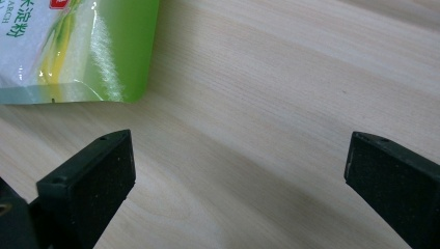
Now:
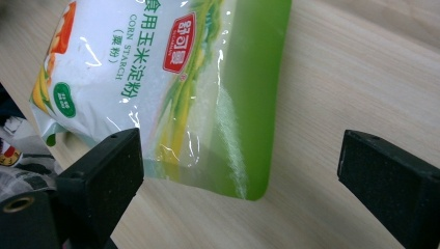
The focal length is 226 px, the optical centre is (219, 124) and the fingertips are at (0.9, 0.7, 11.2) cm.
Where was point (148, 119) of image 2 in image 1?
[33, 52]
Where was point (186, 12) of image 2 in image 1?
out of view
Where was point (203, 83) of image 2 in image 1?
[82, 10]
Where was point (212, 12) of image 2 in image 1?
out of view
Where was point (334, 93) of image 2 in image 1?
[220, 28]
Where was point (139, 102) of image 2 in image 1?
[25, 39]
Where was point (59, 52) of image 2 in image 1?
out of view
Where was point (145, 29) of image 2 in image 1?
out of view
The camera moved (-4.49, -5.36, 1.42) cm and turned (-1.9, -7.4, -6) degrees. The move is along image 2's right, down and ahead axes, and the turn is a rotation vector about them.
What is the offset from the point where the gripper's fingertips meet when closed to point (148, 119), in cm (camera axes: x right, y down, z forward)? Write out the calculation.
In image 1: (33, 52)
Lens distortion: small
Corrected for the turn = (33, 52) rotated by (1.9, 7.4, 6) degrees = (84, 34)
Disparity in y = 34 - 119 = -85 px
Pixels from centre = 34 - 124 = -90 px
Depth = (focal length * move down - pixels from centre * move ahead) / disparity = (226 * (-5.36) - (-90) * 1.42) / (-85) = (-1211.36 - (-127.8)) / (-85) = -1083.56 / (-85) = 12.7 cm
Right of the camera = (x - centre x) * depth / focal length = (148 - 219) * 12.7 / 226 = -4.0 cm
Down from the camera = (y - centre y) * depth / focal length = (119 - 124) * 12.7 / 226 = -0.3 cm
Offset = (right, down, depth) - fingertips = (-4.0, -0.3, 12.7) - (0.9, 0.7, 11.2) = (-4.9, -1.0, 1.5) cm
Would the fingertips close on that exact spot? no
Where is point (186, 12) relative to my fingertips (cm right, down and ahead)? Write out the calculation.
In image 1: out of view, so can't triangulate
Estimated depth ~ 14.1 cm
Right of the camera = (x - centre x) * depth / focal length = (186 - 219) * 14.1 / 226 = -2.1 cm
Down from the camera = (y - centre y) * depth / focal length = (12 - 124) * 14.1 / 226 = -7.0 cm
Offset = (right, down, depth) - fingertips = (-2.1, -7.0, 14.1) - (0.9, 0.7, 11.2) = (-3.0, -7.7, 2.9) cm
Would the fingertips close on that exact spot? no
